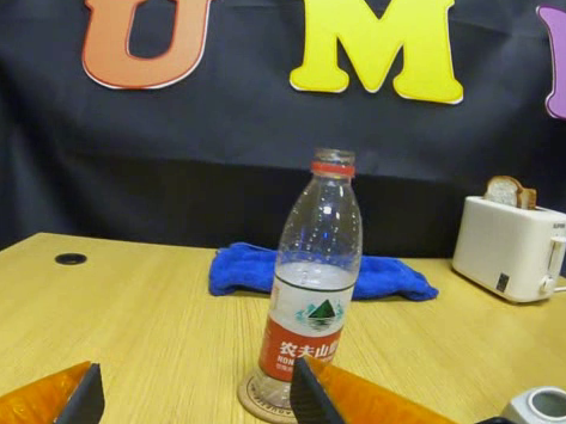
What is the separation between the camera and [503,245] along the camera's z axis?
20.66 inches

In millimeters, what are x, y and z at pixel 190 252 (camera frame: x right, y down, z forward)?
(-162, 83, 660)

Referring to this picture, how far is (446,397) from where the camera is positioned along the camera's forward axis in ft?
0.931

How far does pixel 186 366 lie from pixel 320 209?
20.0cm

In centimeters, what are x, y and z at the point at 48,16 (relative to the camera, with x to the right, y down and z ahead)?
(-49.3, -50.8, 62.6)

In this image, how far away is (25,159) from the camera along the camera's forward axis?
0.669 m

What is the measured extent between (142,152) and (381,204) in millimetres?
451

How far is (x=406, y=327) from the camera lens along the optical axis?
16.85 inches

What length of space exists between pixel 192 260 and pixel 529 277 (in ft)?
1.774

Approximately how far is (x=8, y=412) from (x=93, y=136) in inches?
26.92

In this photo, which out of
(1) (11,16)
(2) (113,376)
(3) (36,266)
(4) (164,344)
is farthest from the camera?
(1) (11,16)

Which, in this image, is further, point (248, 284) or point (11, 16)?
point (11, 16)

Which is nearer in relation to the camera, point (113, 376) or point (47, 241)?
point (113, 376)

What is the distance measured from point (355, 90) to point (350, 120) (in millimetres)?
65

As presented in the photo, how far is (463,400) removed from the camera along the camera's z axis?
27.5 cm

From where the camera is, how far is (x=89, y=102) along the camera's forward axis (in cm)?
65.3

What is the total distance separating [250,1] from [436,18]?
377 mm

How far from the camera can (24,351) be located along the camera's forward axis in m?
0.268

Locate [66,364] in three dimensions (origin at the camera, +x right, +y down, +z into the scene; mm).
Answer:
(-180, 154, 267)

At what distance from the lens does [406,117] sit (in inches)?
26.26

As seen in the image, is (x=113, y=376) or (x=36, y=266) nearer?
(x=113, y=376)

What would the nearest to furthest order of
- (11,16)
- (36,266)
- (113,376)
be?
1. (113,376)
2. (36,266)
3. (11,16)

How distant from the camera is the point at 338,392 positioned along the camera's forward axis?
11.9 centimetres
